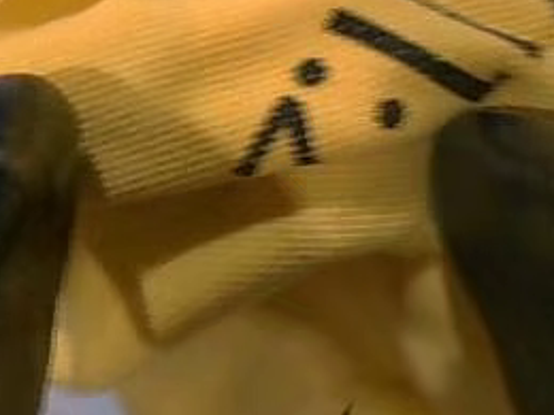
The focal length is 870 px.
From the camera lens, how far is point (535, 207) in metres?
0.082

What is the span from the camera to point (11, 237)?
0.230ft

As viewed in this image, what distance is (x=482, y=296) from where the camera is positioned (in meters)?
0.093

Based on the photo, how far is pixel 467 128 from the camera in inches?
3.71

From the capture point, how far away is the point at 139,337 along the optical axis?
0.117 metres

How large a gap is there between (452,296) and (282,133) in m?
0.029

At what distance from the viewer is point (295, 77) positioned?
0.340 feet

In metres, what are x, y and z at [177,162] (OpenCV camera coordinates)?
(-0.012, -0.005, 0.103)

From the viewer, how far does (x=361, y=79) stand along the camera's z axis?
10.3 centimetres

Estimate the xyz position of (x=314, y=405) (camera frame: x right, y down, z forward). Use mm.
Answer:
(5, 31, 141)

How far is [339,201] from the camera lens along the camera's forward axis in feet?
0.344

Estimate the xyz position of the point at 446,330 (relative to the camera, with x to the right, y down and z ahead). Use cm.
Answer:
(2.2, 1.6, 11.8)

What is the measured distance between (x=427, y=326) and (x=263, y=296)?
2.4cm

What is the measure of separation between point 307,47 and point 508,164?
0.030m

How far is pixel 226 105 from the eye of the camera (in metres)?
0.103

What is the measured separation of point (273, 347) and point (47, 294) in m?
0.054
